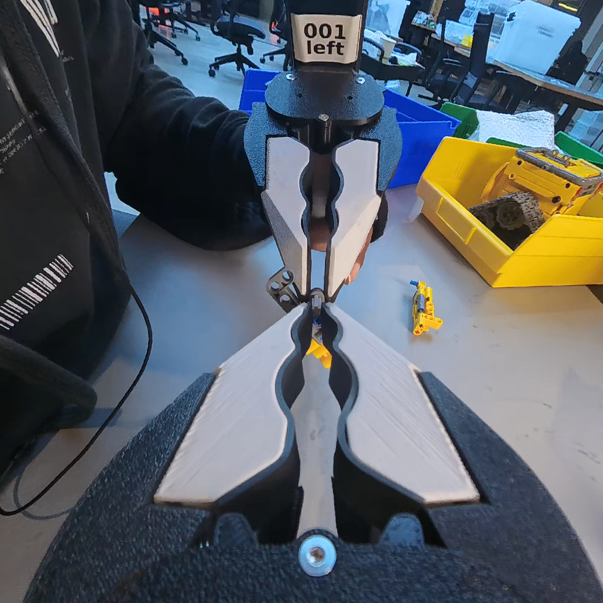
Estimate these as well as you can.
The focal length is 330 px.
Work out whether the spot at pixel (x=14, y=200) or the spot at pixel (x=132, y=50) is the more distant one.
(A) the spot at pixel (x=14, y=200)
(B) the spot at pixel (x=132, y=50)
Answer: B
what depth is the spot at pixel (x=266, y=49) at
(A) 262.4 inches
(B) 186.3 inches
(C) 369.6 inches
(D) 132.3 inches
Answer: B
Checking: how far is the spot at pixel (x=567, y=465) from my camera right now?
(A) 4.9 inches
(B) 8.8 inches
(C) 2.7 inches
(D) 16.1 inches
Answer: B
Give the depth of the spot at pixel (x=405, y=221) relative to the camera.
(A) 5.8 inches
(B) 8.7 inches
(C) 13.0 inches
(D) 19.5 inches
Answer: D
